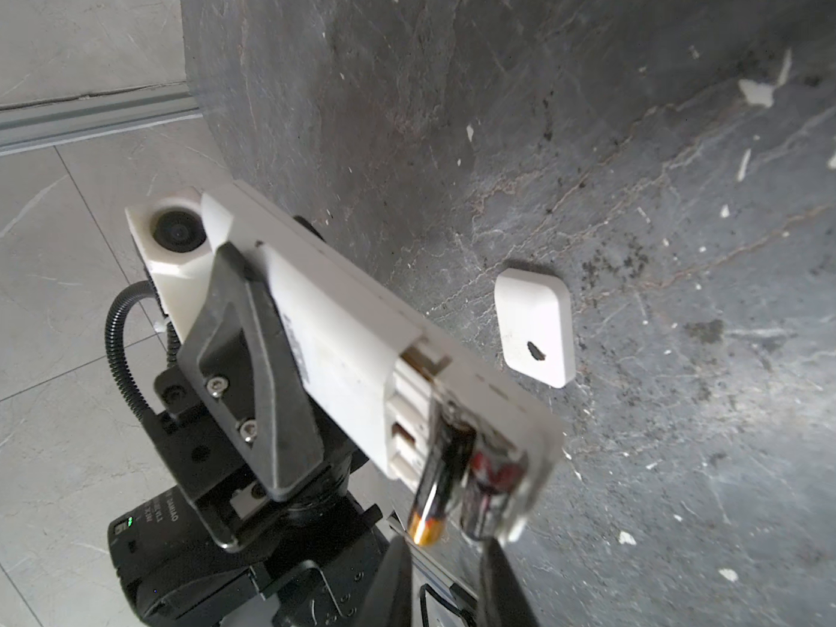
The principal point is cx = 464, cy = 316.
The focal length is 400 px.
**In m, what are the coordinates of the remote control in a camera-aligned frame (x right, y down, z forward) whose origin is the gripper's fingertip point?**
-0.023, -0.047, 0.000

